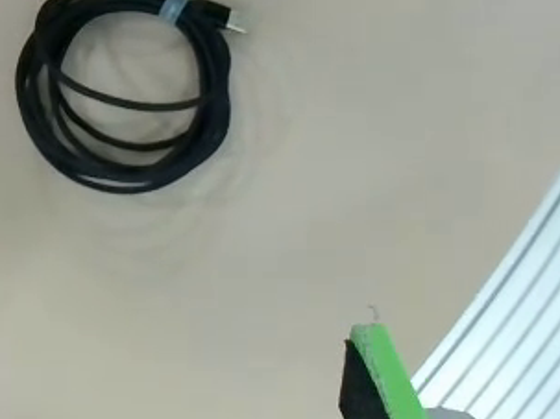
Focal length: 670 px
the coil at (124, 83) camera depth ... 38 centimetres
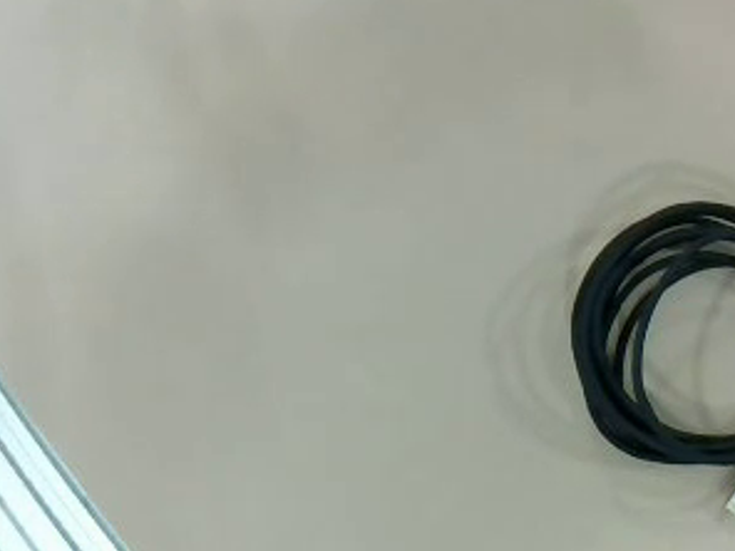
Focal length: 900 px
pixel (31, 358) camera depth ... 49 centimetres
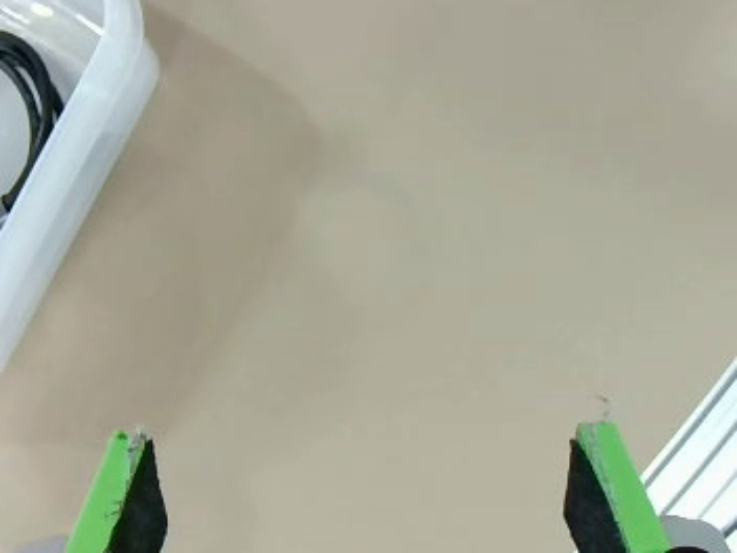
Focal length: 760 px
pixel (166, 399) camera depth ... 43 centimetres
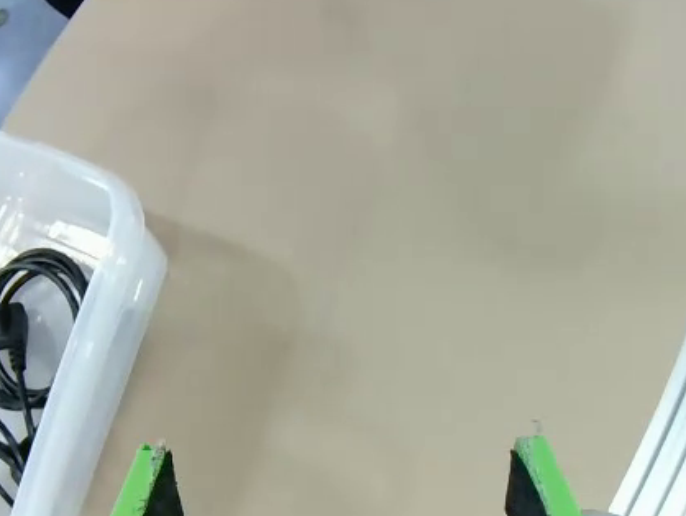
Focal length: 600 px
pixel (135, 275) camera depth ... 35 centimetres
